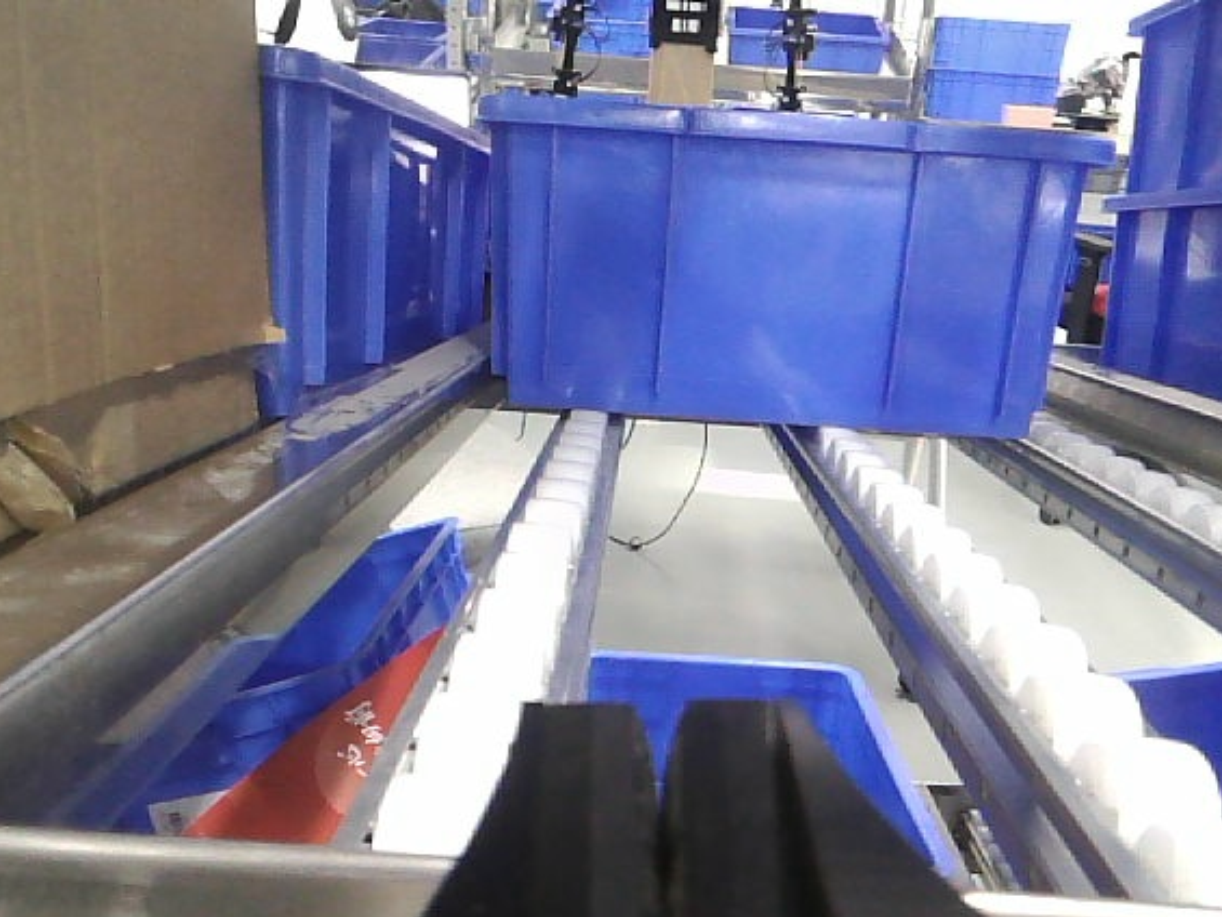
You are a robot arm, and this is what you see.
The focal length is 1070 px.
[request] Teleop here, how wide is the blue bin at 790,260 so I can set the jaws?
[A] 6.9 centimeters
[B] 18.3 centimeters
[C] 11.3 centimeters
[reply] B
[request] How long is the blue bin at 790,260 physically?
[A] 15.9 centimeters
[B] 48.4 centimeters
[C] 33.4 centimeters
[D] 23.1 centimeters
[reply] C
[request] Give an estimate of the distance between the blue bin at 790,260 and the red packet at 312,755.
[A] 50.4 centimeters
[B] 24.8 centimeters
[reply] A
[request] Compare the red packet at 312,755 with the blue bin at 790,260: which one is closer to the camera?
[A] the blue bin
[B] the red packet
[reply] A
